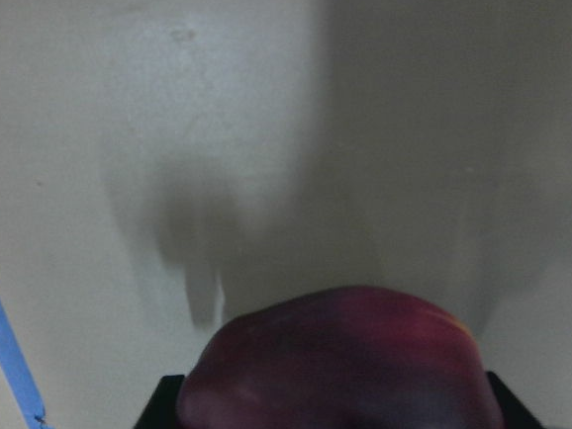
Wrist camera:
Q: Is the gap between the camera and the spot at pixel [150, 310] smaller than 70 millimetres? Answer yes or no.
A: no
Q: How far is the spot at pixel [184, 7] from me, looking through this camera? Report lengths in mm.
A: approx. 120 millimetres
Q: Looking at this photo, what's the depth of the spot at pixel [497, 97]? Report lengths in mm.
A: approx. 131 millimetres
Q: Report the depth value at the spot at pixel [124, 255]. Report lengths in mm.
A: approx. 150 millimetres
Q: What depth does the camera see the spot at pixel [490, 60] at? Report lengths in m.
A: approx. 0.127 metres
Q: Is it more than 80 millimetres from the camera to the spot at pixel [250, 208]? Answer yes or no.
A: yes
